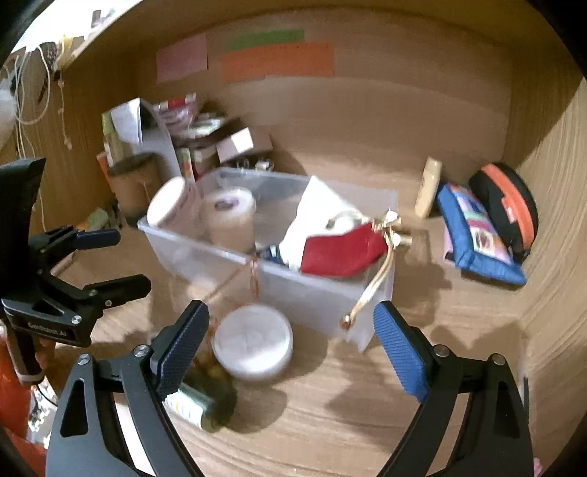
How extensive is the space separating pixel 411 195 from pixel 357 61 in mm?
250

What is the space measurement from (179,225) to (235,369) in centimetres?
14.5

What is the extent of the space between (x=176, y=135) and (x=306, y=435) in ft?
1.373

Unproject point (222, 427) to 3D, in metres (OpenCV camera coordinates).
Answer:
(-0.052, 0.140, 0.126)

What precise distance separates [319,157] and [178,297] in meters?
0.317

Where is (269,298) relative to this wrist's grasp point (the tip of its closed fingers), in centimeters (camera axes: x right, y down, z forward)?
(-1.8, 0.9, 5.9)

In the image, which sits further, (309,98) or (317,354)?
(309,98)

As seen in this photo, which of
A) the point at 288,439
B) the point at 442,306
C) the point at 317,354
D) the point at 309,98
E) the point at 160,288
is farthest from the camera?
the point at 309,98

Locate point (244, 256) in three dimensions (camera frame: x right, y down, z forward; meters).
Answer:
(-0.034, 0.009, 0.167)

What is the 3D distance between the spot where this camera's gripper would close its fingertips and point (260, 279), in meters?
0.051

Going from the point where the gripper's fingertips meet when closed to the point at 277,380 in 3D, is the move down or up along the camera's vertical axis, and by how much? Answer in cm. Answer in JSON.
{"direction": "down", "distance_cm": 7.4}

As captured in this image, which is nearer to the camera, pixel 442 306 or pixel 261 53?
pixel 442 306

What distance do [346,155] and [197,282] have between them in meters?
0.308

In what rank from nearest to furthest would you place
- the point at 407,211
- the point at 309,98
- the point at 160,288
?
the point at 160,288 < the point at 309,98 < the point at 407,211

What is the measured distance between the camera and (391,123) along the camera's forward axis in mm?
304

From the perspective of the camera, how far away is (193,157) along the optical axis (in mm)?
333

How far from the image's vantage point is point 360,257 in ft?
0.484

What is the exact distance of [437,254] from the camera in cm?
26.9

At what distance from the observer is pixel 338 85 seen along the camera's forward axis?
29.2 cm

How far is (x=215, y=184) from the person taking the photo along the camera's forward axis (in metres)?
0.324

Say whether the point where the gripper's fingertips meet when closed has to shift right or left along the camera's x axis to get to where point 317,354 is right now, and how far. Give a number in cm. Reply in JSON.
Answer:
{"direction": "right", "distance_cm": 2.2}

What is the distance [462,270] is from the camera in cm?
24.1

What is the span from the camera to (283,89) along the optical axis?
32.2 cm

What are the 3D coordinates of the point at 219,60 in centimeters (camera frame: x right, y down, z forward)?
(-13.1, -34.3, 30.5)

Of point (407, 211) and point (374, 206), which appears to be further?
point (407, 211)

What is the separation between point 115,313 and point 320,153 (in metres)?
0.399

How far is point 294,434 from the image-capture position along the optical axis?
0.124 m
